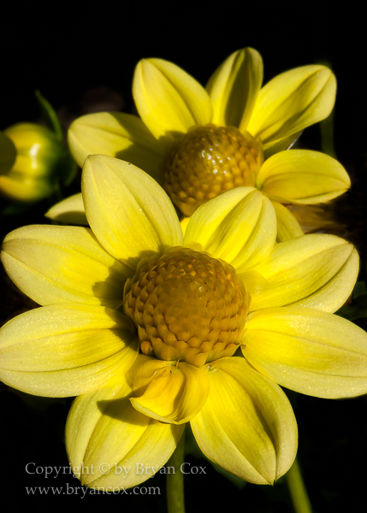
| the yellow petal @ (246, 423) measured width | 1.9 centimetres |
| the flower center disc @ (187, 307) measured width | 2.5 centimetres |
| nearer item, the flower center disc @ (187, 307) vs the yellow dahlia flower @ (221, 132) | the flower center disc |
